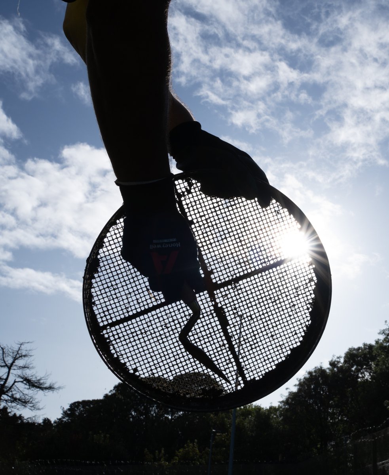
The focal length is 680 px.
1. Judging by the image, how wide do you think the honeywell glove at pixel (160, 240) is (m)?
0.108 m
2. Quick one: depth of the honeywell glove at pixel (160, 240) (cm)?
99.3 cm
